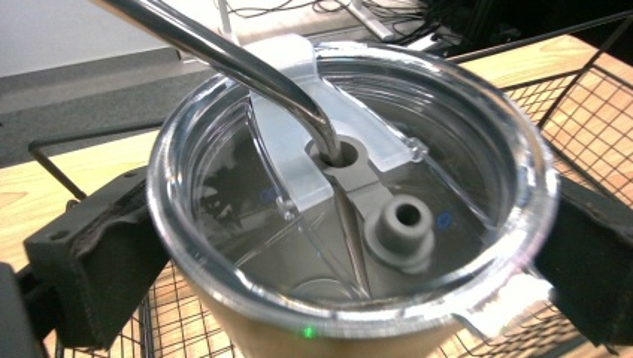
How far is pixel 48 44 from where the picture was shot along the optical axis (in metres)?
1.448

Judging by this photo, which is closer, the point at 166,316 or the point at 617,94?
the point at 166,316

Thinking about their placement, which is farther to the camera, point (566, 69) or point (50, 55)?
point (50, 55)

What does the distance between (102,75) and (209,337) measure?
1713mm

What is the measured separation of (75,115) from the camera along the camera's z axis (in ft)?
4.375

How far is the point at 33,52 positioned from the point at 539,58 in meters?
1.914

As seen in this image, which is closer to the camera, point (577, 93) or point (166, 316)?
point (166, 316)

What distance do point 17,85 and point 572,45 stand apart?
1.991 metres

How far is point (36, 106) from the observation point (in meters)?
1.367

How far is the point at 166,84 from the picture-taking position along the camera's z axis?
1470 millimetres

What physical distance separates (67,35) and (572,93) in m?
1.872

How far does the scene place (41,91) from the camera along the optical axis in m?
1.427

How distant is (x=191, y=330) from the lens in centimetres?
20.2

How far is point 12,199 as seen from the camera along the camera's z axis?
0.268 meters

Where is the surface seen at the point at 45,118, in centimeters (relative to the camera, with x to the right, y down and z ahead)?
(-111.7, -25.1, 132.4)

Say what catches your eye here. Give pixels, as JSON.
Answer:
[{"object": "bent metal straw", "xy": [224, 52]}, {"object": "tumbler", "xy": [388, 134]}]

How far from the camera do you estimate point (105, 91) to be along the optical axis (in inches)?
56.35

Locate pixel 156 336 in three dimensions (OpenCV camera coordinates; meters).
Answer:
(-0.102, 0.100, 0.204)
